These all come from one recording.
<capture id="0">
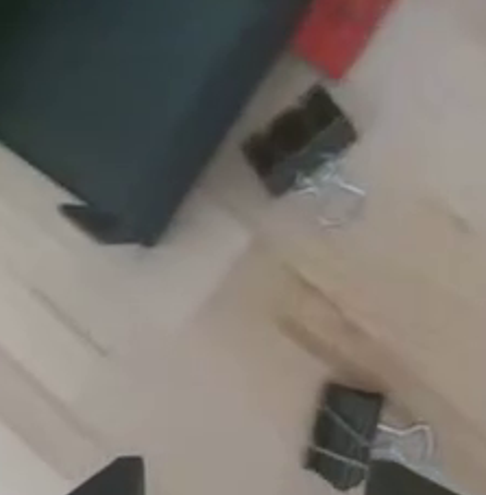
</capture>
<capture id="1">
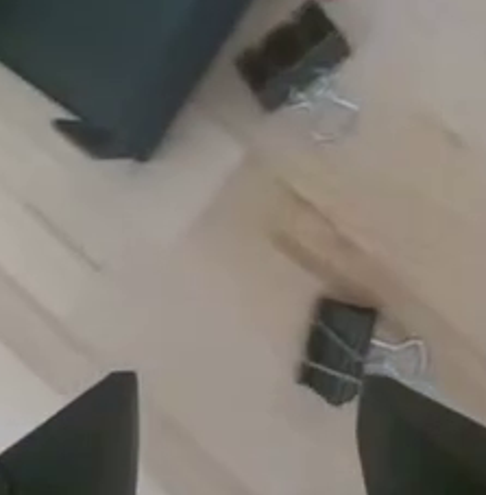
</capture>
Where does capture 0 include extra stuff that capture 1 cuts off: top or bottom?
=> Top
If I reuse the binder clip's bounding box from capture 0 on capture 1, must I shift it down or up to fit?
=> Up
